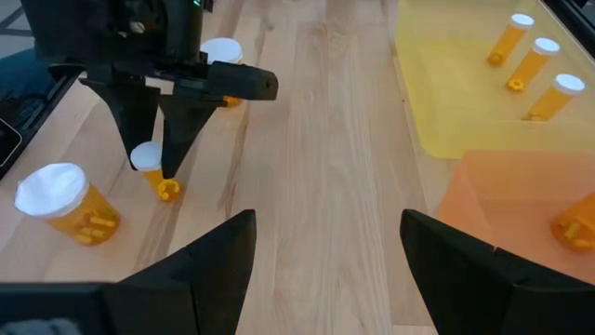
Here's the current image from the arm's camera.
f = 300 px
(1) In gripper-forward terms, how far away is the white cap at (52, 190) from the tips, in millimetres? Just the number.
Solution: 100
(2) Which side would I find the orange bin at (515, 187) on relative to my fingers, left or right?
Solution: right
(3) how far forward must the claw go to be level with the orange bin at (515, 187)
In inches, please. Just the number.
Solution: 6.4
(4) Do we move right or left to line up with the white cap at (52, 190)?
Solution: left
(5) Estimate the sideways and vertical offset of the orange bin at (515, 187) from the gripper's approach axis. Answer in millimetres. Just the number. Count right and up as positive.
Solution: 194, -60
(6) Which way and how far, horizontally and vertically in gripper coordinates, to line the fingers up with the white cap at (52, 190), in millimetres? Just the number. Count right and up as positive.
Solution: -189, -34
